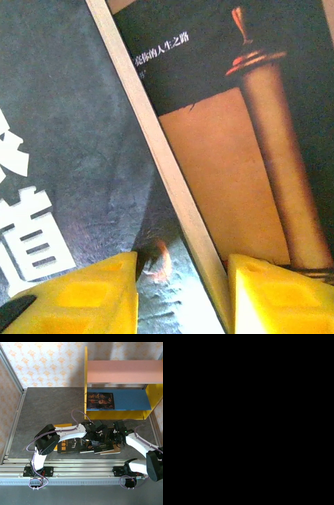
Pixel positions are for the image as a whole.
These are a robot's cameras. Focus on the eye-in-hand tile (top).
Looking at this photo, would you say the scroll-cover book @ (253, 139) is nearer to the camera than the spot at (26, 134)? Yes
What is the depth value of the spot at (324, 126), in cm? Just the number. 7.0
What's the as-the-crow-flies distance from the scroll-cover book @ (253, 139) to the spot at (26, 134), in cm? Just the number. 8.0
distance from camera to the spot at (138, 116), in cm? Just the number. 8.7
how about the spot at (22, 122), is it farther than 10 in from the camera No
